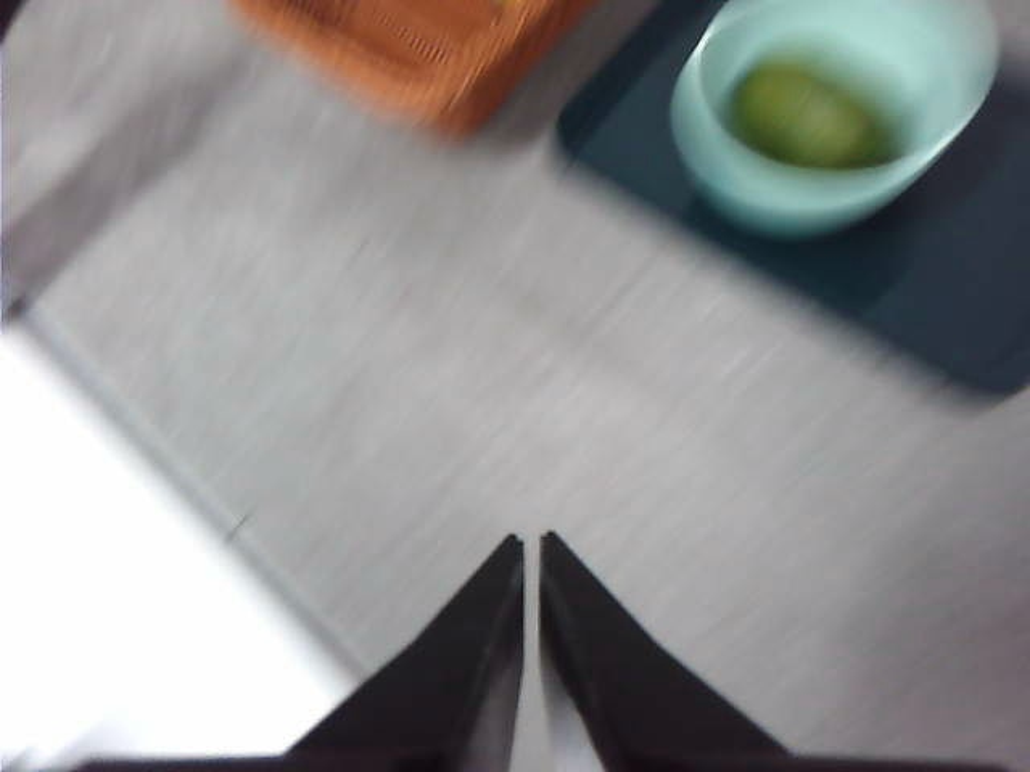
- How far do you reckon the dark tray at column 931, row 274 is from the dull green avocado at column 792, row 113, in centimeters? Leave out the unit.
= 9.7
